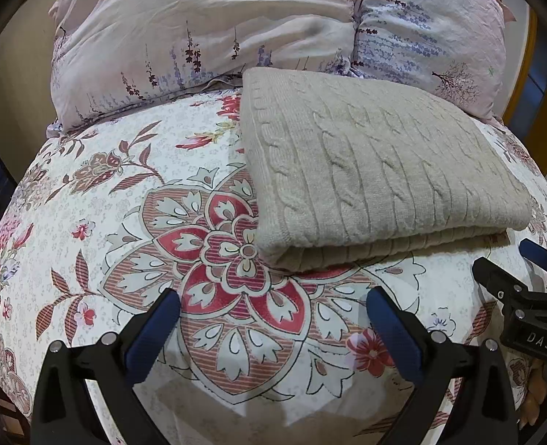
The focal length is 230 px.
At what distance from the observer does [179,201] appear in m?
0.150

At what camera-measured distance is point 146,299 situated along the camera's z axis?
4.22 inches

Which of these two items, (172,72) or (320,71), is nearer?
(172,72)

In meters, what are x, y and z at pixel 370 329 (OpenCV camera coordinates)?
(0.049, 0.054, 0.096)

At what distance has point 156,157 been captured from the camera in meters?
0.186

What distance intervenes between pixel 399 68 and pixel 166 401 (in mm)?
475

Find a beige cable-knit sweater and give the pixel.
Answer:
(378, 173)

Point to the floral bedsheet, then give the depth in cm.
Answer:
(104, 209), 15.1 cm

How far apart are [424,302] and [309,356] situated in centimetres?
7.3

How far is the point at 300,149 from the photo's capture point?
10.7 cm

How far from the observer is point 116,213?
0.147m

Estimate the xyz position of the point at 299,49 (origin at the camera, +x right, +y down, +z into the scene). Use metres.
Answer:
(0.034, -0.229, 0.232)

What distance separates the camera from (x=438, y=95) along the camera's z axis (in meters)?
0.297

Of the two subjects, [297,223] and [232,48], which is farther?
[232,48]

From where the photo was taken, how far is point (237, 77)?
0.274 meters

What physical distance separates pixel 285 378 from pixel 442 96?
0.506m

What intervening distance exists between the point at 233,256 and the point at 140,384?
0.093m

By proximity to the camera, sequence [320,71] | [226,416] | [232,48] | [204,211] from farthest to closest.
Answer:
[320,71] → [232,48] → [204,211] → [226,416]

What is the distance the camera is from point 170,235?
13.3 centimetres
